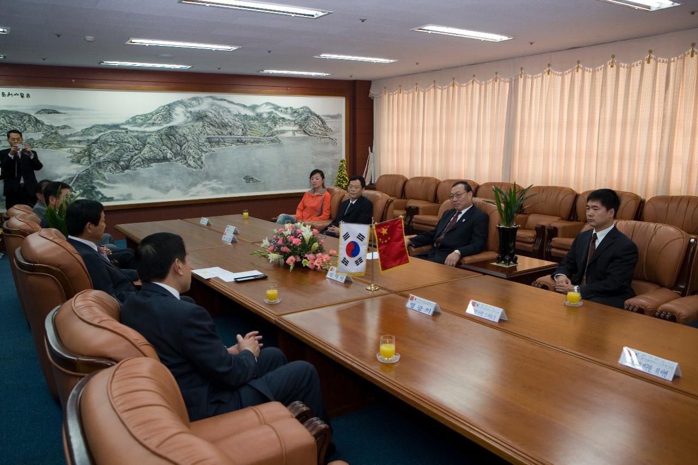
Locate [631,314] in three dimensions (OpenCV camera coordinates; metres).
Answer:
(1.42, 0.41, 2.54)

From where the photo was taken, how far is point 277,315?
2.59m

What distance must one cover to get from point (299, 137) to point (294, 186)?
3.02ft

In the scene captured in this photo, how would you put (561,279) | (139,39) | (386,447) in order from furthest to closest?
(139,39), (561,279), (386,447)

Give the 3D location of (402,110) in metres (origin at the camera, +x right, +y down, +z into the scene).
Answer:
(0.99, -2.29, 9.46)

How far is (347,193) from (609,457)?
517cm

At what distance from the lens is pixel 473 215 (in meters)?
4.41

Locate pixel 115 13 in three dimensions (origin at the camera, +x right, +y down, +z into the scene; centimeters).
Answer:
(-202, -190, 438)

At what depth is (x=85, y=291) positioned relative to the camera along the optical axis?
78.9 inches

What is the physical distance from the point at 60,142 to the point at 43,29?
118 inches

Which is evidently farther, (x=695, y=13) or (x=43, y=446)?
(x=695, y=13)

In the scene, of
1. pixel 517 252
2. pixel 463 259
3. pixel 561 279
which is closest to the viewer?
pixel 561 279

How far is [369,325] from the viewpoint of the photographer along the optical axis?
2424 millimetres

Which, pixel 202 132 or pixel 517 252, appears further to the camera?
pixel 202 132

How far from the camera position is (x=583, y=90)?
6641 millimetres

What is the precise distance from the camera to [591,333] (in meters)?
2.26

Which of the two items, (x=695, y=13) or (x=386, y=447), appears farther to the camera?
(x=695, y=13)

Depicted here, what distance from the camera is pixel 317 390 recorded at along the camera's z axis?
2342 millimetres

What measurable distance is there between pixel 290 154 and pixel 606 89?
17.6 feet

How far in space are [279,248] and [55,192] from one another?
2.42 meters

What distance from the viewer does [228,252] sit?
416cm

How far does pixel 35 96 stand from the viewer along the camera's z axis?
290 inches

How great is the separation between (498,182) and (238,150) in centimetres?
450
